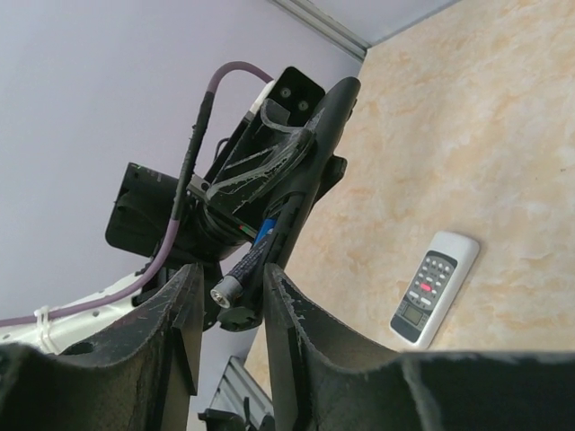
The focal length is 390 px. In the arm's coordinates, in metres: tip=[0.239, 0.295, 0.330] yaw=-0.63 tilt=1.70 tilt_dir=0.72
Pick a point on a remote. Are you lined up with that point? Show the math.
Remote: at (455, 249)
Spot straight below the gripper: (245, 277)
Error right in the image ≈ -0.019 m, ignoring height (the point only appears right of the landing spot because of the viewpoint)
Error up in the image ≈ 0.215 m
Image right, in the arm's axes = (cos(yaw), sin(yaw)) = (cos(-0.63), sin(-0.63)) = (0.808, -0.589)
Image up, in the arm's axes = (-sin(yaw), cos(yaw)) = (0.589, 0.808)
Move = error right × image right + error up × image up = -0.019 × (0.808, -0.589) + 0.215 × (0.589, 0.808) = (0.111, 0.185) m
New position = tip + move = (0.239, 0.295) + (0.111, 0.185) = (0.350, 0.480) m
Length of the move = √(0.111² + 0.185²) = 0.216 m
Lined up (within 0.02 m)? 0.216 ≥ 0.02, so no
